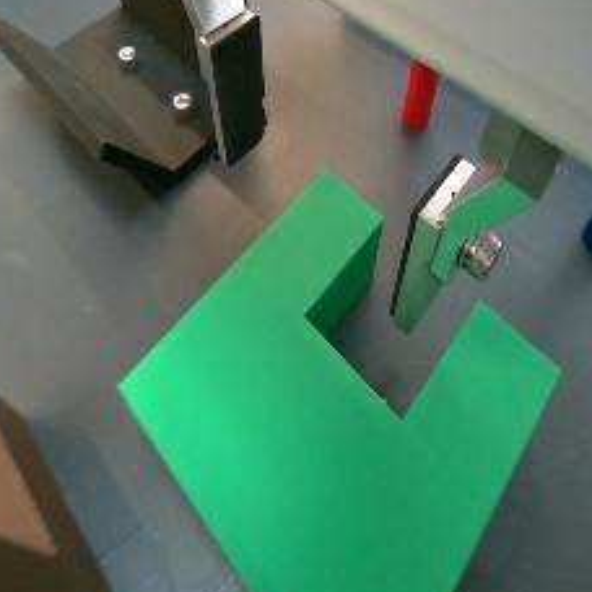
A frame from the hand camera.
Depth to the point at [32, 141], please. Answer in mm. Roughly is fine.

220 mm

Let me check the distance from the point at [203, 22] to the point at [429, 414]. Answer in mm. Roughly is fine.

112 mm

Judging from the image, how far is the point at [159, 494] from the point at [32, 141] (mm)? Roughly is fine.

170 mm

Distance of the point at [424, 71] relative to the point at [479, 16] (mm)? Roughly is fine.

148 mm

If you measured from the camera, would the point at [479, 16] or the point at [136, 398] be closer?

The point at [479, 16]

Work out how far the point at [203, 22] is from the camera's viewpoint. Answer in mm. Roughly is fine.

122 mm

